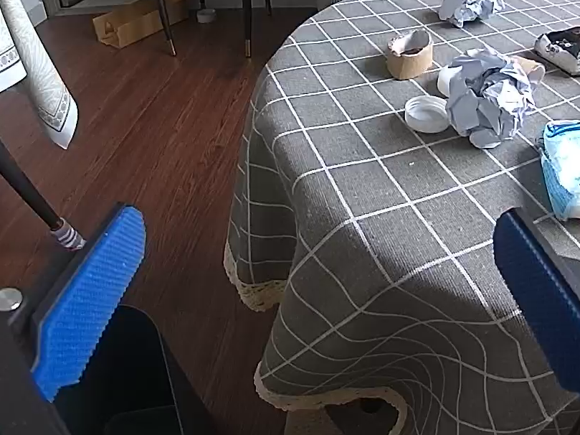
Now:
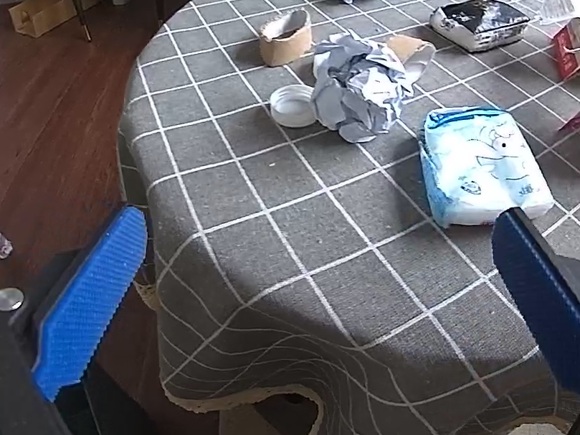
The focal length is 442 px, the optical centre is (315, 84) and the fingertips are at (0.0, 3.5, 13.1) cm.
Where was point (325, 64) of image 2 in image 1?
[459, 76]
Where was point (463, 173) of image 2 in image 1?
[579, 175]
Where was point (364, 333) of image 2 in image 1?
[503, 306]
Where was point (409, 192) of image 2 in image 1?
[531, 192]
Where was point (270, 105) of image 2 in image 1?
[404, 113]
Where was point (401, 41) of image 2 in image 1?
[520, 61]
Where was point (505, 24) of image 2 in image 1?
out of view
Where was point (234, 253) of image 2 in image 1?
[385, 237]
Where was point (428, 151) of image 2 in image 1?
[548, 156]
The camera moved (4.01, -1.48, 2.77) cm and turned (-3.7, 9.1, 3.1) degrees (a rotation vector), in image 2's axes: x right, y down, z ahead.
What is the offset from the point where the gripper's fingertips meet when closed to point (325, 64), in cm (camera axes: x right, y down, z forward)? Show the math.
In image 1: (459, 76)
Lens distortion: too large to triangulate
Depth by eye ~ 23.4 cm
Right of the camera = (x - centre x) * depth / focal length = (325 - 315) * 23.4 / 442 = 0.5 cm
Down from the camera = (y - centre y) * depth / focal length = (64 - 84) * 23.4 / 442 = -1.1 cm
From the fingertips = (right, down, depth) - fingertips = (0.5, -1.1, 23.4) - (0.0, 3.5, 13.1) = (0.5, -4.6, 10.3) cm
Between the fingers? no
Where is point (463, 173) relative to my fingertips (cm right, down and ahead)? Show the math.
In image 1: (579, 175)
Lens distortion: too large to triangulate
Depth by eye ~ 20.5 cm
Right of the camera ~ 7.3 cm
Down from the camera ~ 4.4 cm
From the fingertips = (right, down, depth) - fingertips = (7.3, 4.4, 20.5) - (0.0, 3.5, 13.1) = (7.3, 0.9, 7.4) cm
Between the fingers? no
